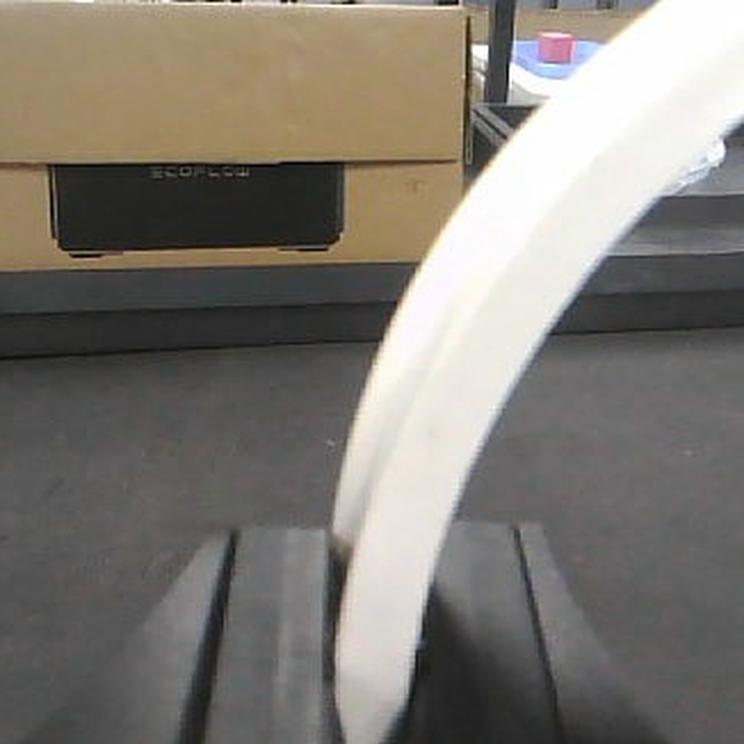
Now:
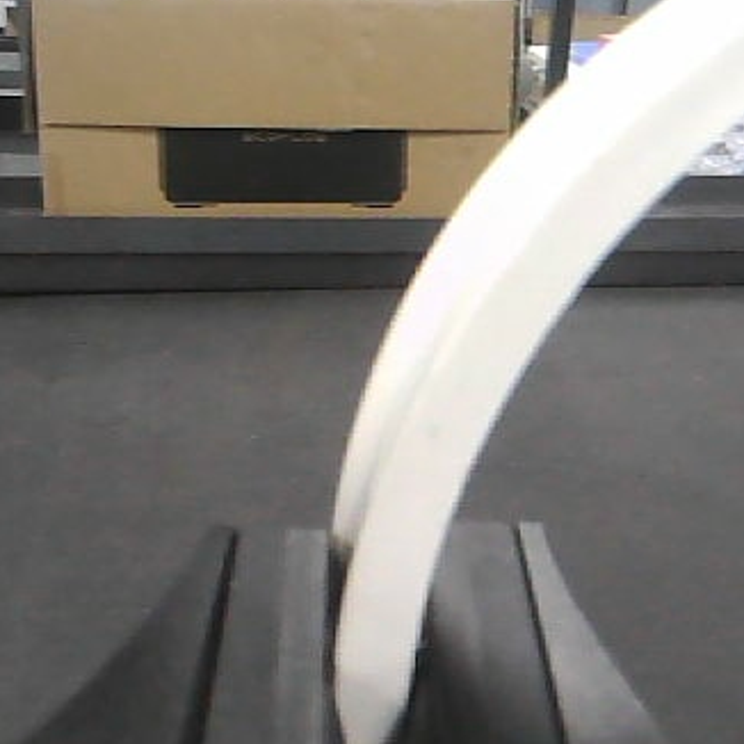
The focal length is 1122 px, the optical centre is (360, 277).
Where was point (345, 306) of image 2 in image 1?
[279, 367]
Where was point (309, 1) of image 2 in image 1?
[226, 12]
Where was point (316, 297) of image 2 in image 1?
[241, 357]
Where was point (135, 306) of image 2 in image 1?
[26, 376]
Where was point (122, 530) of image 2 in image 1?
out of view
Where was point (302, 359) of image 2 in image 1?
[225, 441]
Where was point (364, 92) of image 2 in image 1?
[291, 118]
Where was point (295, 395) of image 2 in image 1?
[216, 493]
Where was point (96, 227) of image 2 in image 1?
out of view
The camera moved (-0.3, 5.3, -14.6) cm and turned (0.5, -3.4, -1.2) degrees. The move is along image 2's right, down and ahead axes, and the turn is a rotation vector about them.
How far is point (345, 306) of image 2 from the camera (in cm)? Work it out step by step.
In image 1: (279, 367)
Lens distortion: small
Corrected for the turn = (279, 367) rotated by (-0.5, 3.4, 1.2) degrees = (344, 376)
Disparity in y = 376 - 306 = 70 px
Pixels from centre = 376 - 277 = 99 px
Depth = (focal length * move down - pixels from centre * move ahead) / disparity = (1122 * 5.3 - 99 * (-14.6)) / 70 = (5946.6 - (-1445.4)) / 70 = 7392 / 70 = 105.6 cm
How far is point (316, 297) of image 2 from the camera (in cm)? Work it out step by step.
In image 1: (241, 357)
Lens distortion: small
Corrected for the turn = (241, 357) rotated by (-0.5, 3.4, 1.2) degrees = (306, 365)
Disparity in y = 365 - 297 = 68 px
Pixels from centre = 365 - 277 = 88 px
Depth = (focal length * move down - pixels from centre * move ahead) / disparity = (1122 * 5.3 - 88 * (-14.6)) / 68 = (5946.6 - (-1284.8)) / 68 = 7231.4 / 68 = 106.3 cm
